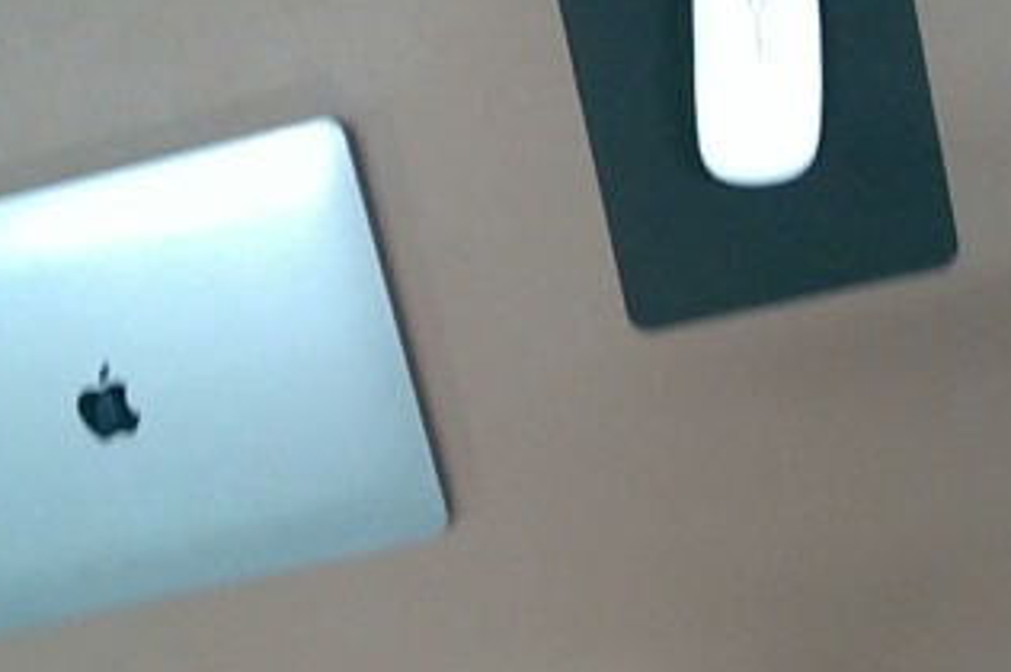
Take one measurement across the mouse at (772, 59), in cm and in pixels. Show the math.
True size ≈ 5.9 cm
Opposite edges: (692, 59), (820, 59)
Size in pixels = 820 - 692 = 128 px
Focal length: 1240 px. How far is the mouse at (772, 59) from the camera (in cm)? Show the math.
Depth = focal length * true size / size in pixels = 1240 * 5.9 / 128 = 57.2 cm
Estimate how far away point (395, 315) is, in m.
0.609
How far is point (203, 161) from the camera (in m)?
0.596
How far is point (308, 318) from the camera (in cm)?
60.6
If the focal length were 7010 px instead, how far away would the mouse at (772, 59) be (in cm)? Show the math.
Depth = focal length * true size / size in pixels = 7010 * 5.9 / 128 = 323.1 cm
